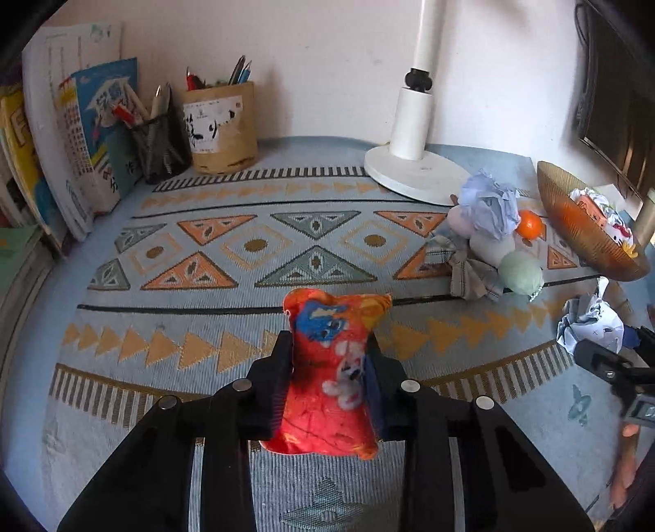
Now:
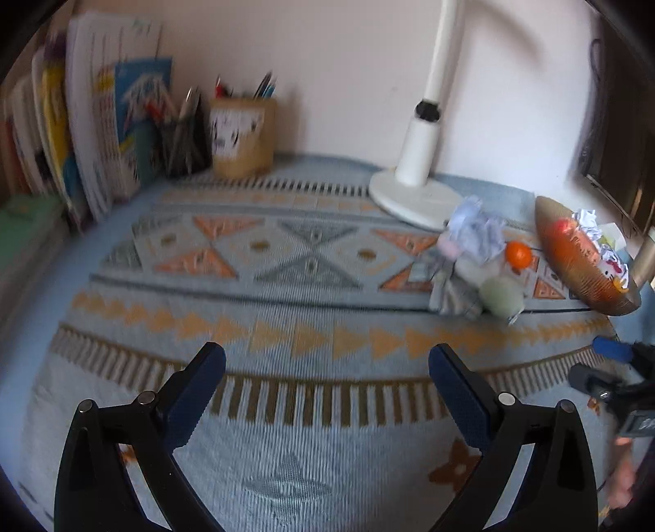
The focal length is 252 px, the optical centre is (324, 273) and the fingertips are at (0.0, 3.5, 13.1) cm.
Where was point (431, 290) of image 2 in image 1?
[451, 274]
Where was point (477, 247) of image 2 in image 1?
[493, 223]
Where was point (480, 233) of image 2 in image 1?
[495, 207]
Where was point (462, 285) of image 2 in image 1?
[481, 265]
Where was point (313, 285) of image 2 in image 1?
[321, 282]
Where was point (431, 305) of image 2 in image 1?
[453, 290]
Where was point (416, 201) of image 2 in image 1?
[416, 176]
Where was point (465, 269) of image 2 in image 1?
[481, 246]
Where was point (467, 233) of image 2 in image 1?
[481, 208]
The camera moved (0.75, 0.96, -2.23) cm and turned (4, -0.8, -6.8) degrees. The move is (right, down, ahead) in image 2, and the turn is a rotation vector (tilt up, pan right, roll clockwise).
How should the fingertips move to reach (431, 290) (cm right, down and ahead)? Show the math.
In image 1: (451, 274)
Lens distortion: too large to triangulate
Depth by eye ≈ 20.2 cm
Right of the camera ≈ 9.2 cm
Down from the camera ≈ 1.5 cm
From the fingertips = (right, down, depth) - fingertips = (9.2, 1.5, 20.2) - (0.0, 3.5, 13.1) = (9.2, -2.0, 7.1) cm
Between the fingers? no
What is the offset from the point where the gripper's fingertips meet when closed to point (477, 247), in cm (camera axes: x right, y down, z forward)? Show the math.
In image 1: (493, 223)
Lens distortion: too large to triangulate
Depth by eye ≈ 17.5 cm
Right of the camera ≈ 12.3 cm
Down from the camera ≈ -2.1 cm
From the fingertips = (right, down, depth) - fingertips = (12.3, -2.1, 17.5) - (0.0, 3.5, 13.1) = (12.3, -5.6, 4.4) cm
Between the fingers? no
